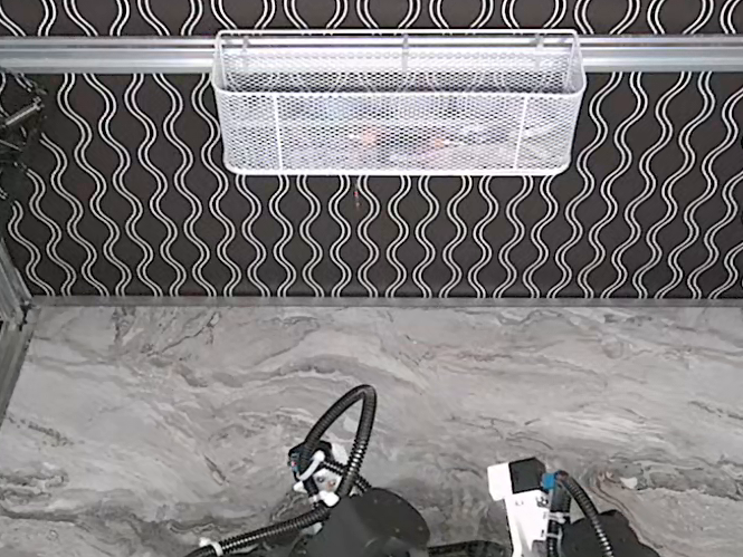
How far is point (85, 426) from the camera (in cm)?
108.4
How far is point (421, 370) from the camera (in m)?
1.149
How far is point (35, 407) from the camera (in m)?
1.108
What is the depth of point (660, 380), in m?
1.141
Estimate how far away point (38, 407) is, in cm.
110.8
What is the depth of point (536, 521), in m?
0.721
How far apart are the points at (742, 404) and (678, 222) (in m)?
0.265
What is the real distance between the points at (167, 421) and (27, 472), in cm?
18.1
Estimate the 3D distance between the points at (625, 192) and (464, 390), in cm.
34.0
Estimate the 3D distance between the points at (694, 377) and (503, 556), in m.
0.593
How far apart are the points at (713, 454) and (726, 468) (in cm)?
2.4
